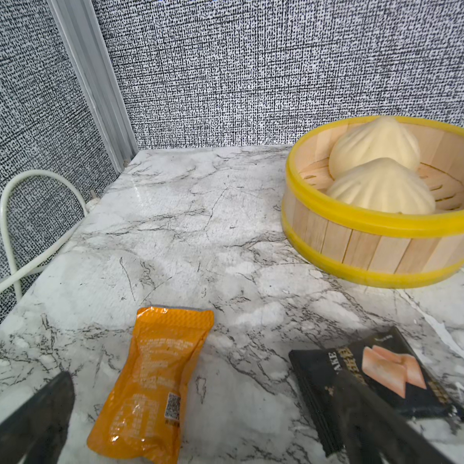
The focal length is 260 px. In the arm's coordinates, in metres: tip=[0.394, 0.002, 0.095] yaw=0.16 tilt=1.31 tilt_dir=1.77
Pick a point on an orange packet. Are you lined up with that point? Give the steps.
Orange packet: at (155, 382)
Going straight down, the gripper lands at: (217, 442)
Error right in the image ~ -0.038 m
Error up in the image ~ 0.028 m
Image right, in the arm's axes = (cos(yaw), sin(yaw)) = (cos(0.16), sin(0.16)) = (0.987, 0.159)
Image up, in the arm's axes = (-sin(yaw), cos(yaw)) = (-0.159, 0.987)
Move = error right * image right + error up * image up = -0.038 * (0.987, 0.159) + 0.028 * (-0.159, 0.987) = (-0.042, 0.022) m
Target = tip + move = (0.394, 0.002) + (-0.042, 0.022) = (0.352, 0.024) m
Length of the move = sqrt((-0.042)**2 + 0.022**2) = 0.047 m
Lined up (within 0.02 m)? 0.047 >= 0.02, so no
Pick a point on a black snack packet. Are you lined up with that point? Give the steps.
Black snack packet: at (381, 373)
Going straight down, the gripper lands at: (217, 442)
Error right in the image ~ 0.097 m
Error up in the image ~ 0.024 m
Image right, in the arm's axes = (cos(yaw), sin(yaw)) = (cos(0.16), sin(0.16)) = (0.987, 0.159)
Image up, in the arm's axes = (-sin(yaw), cos(yaw)) = (-0.159, 0.987)
Move = error right * image right + error up * image up = 0.097 * (0.987, 0.159) + 0.024 * (-0.159, 0.987) = (0.092, 0.039) m
Target = tip + move = (0.394, 0.002) + (0.092, 0.039) = (0.486, 0.041) m
Length of the move = sqrt(0.092**2 + 0.039**2) = 0.100 m
Lined up (within 0.02 m)? 0.100 >= 0.02, so no
